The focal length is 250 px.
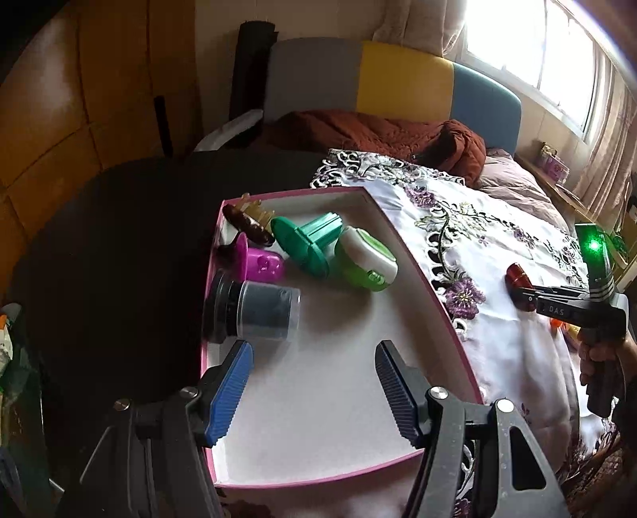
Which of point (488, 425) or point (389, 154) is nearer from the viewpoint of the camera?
point (488, 425)

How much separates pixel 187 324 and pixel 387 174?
400 mm

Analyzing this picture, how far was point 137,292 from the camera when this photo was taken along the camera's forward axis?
0.730ft

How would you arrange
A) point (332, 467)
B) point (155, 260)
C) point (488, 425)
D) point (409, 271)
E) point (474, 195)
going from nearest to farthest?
point (488, 425) < point (332, 467) < point (409, 271) < point (155, 260) < point (474, 195)

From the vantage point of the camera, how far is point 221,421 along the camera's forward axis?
65mm

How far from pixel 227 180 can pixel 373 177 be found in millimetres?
252

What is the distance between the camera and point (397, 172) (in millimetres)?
418

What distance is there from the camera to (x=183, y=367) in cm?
17.7

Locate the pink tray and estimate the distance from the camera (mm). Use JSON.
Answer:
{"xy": [418, 271], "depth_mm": 214}

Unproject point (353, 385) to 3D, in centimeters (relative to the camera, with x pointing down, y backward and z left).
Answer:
(8.2, -17.2, -3.0)

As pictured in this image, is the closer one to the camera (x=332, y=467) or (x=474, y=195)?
(x=332, y=467)

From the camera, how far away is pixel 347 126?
65.9 centimetres

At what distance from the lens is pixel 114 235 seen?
286mm

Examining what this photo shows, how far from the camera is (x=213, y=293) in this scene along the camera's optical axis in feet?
0.522

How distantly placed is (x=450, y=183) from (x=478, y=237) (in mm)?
177

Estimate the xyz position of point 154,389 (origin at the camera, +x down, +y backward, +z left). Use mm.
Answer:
(95, -160, 134)

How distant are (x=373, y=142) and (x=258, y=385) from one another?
70.7 centimetres

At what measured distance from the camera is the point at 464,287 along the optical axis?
241 millimetres
